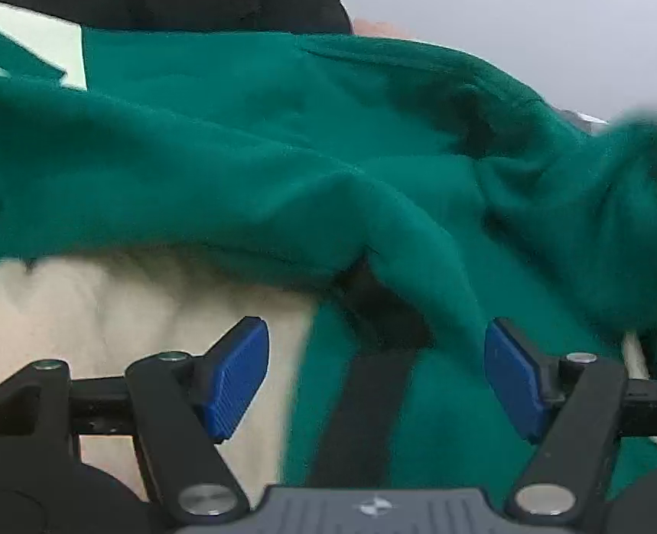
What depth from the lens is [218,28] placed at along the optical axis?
407mm

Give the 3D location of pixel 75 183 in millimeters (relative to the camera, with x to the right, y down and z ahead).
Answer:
(-105, -32, 219)

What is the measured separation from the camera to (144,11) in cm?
36.1

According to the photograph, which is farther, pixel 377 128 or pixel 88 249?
pixel 377 128

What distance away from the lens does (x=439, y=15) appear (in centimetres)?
143.1

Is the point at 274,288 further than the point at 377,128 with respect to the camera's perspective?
No

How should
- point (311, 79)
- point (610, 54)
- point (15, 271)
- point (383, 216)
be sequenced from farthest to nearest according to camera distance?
point (610, 54) > point (311, 79) > point (383, 216) > point (15, 271)

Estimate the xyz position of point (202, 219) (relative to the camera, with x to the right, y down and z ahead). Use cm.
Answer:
(-5.0, -1.8, 22.2)

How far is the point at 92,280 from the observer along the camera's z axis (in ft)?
0.721

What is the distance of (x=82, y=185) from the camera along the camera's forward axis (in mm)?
219

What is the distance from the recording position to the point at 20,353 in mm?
180

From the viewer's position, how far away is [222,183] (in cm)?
22.3

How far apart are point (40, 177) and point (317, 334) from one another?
141 millimetres

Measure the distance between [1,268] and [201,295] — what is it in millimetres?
89

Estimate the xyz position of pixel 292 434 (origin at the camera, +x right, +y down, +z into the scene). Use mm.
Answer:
(-15, 67, 223)

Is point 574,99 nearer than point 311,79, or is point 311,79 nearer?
point 311,79

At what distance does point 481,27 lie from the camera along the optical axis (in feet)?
4.691

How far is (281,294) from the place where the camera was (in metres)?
0.272

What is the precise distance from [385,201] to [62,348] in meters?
0.145

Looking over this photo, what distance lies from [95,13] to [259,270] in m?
0.228

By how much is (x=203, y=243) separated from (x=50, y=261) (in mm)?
66

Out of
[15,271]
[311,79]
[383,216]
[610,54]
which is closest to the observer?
[15,271]

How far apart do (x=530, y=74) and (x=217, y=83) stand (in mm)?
1370
